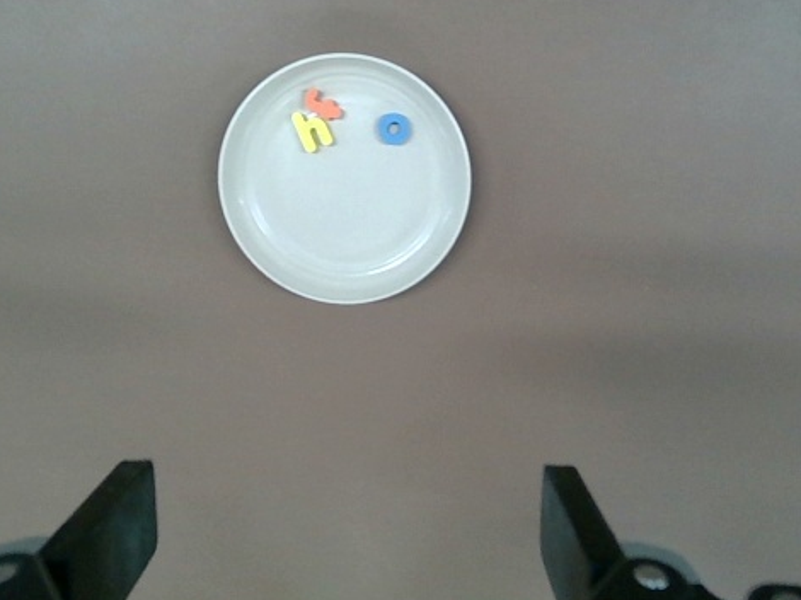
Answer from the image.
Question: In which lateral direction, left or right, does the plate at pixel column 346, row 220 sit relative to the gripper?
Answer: left

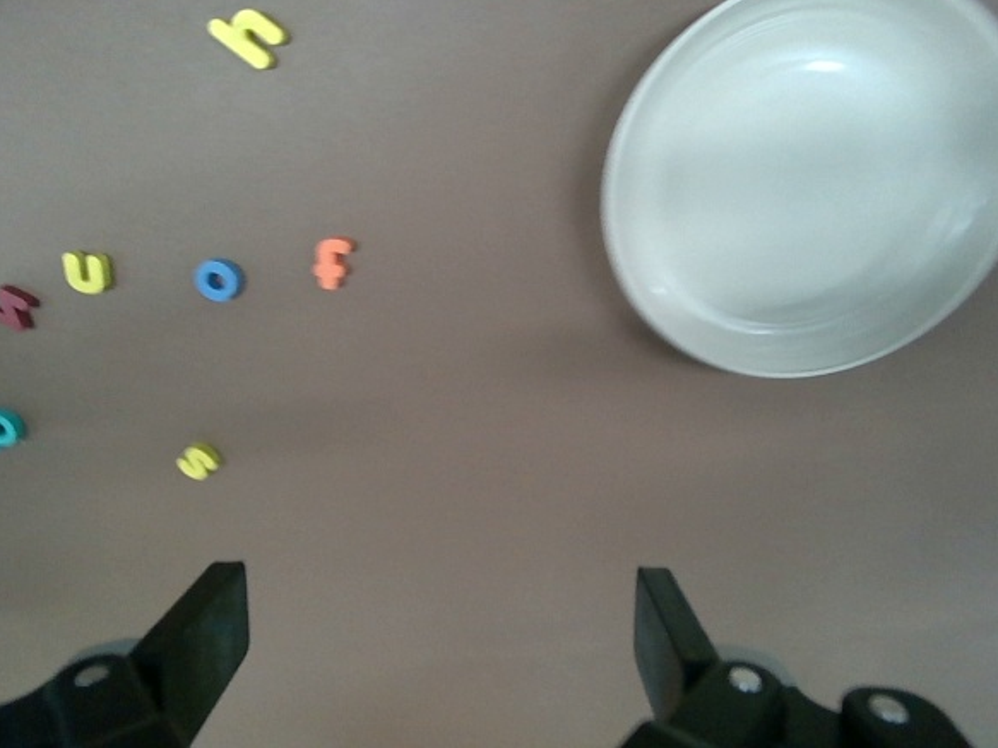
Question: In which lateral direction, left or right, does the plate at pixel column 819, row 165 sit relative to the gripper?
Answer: right

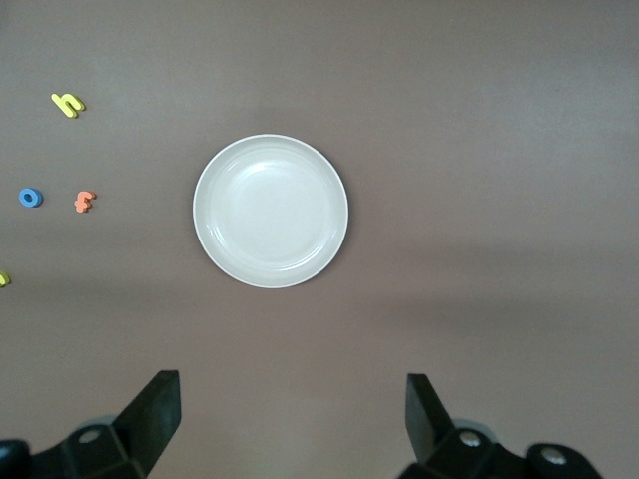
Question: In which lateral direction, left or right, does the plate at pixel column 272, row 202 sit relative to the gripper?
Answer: left

